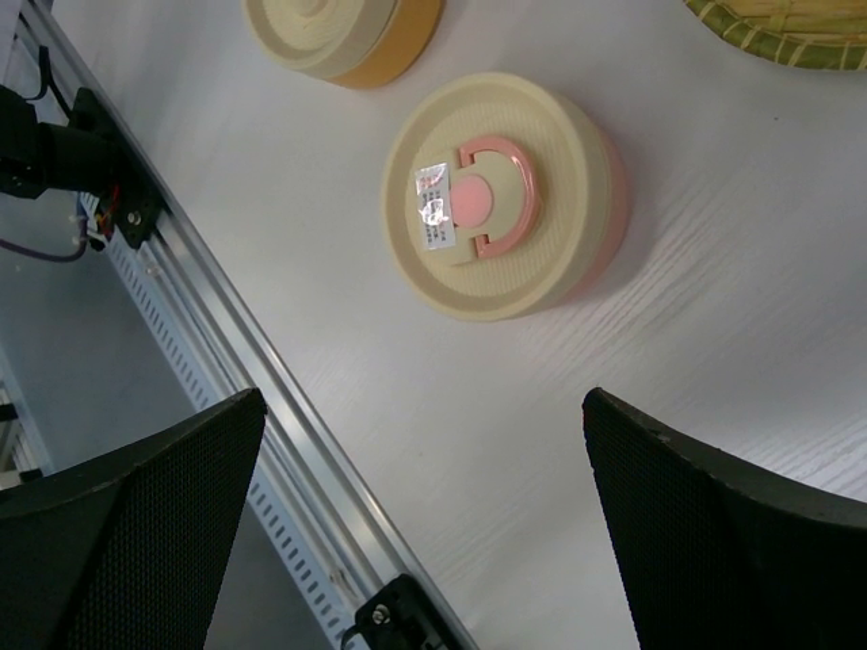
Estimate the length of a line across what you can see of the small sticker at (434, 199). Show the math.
True span ≈ 4.0 cm
Opposite edges: (431, 167), (439, 248)
Span in the image = sqrt((439 - 431)^2 + (248 - 167)^2) = 81 px
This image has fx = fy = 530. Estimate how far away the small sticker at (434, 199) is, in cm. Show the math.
Depth = focal length * true span / span in the image = 530 * 4.0 / 81 = 26.2 cm
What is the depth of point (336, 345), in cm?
40.0
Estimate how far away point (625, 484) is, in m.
0.120
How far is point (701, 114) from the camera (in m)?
0.248
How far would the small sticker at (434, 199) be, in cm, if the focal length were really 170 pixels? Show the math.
Depth = focal length * true span / span in the image = 170 * 4.0 / 81 = 8.4 cm
